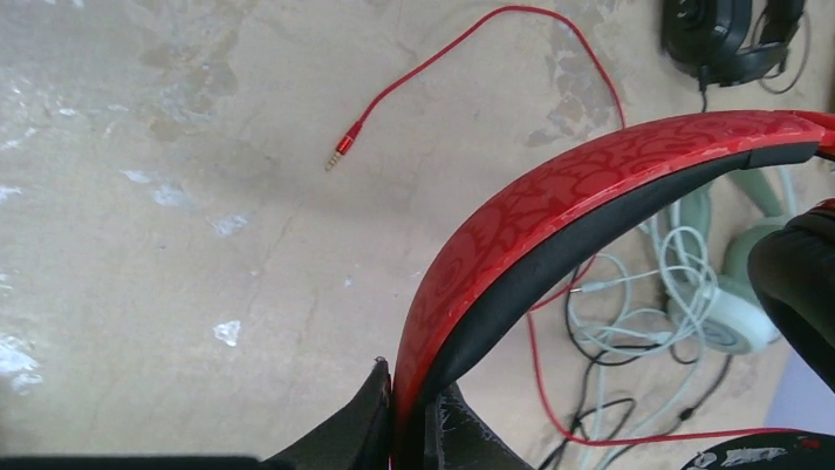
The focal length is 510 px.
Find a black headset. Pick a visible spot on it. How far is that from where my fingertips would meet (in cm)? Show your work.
Where the fingertips would meet: pixel (419, 371), depth ≈ 14.8 cm
Black headset: pixel (705, 24), depth ≈ 40.3 cm
Forward = object depth − fingertip depth = 40.3 − 14.8 = 25.5 cm
Right of the fingertips ≈ 21.8 cm
Down from the fingertips ≈ -23.7 cm
Total distance = √(forward² + right² + down²) = √(25.5² + 21.8² + (-23.7)²) = 41.1 cm
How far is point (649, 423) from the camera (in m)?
0.595
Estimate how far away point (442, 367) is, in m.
0.110
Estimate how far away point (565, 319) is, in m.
0.479
